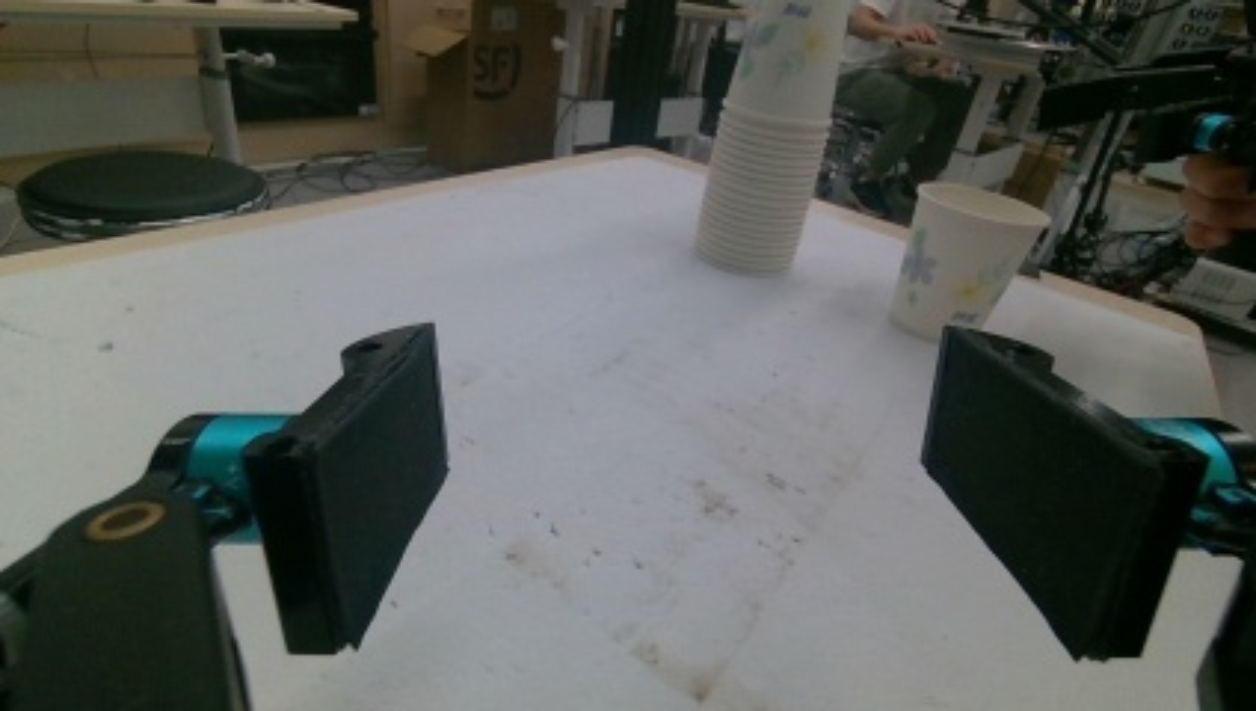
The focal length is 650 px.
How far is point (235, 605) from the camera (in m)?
0.18
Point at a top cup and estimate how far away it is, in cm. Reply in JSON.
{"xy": [783, 84], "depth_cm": 38.4}
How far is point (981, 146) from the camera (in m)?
2.60
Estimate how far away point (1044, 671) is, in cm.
19.6
